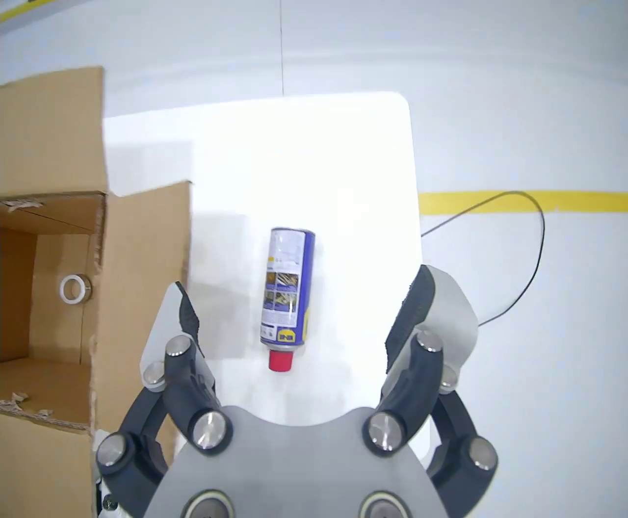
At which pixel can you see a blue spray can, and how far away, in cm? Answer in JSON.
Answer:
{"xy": [287, 294], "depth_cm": 31.2}

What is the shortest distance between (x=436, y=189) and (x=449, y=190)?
5.4 centimetres

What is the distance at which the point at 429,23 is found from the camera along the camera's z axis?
3.736ft

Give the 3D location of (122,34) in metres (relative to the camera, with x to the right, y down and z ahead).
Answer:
(-1.016, -1.221, 1.171)

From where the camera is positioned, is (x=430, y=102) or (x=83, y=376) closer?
(x=83, y=376)

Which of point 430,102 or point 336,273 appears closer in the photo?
point 336,273

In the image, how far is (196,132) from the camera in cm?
40.1

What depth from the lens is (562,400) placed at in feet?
2.696

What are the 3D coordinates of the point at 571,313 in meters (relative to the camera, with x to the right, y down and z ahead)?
(1.024, 0.219, 0.870)

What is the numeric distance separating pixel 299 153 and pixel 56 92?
29.8cm

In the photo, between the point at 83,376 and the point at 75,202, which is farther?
the point at 83,376

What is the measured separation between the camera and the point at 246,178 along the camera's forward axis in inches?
15.38

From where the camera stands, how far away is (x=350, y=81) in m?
1.091

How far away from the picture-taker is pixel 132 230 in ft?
0.750

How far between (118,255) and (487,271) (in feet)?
3.628

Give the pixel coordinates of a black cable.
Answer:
[540, 251]

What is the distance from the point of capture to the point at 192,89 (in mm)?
1102

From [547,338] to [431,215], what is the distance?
638mm

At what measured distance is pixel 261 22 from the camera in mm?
1160

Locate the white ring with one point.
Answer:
(74, 290)
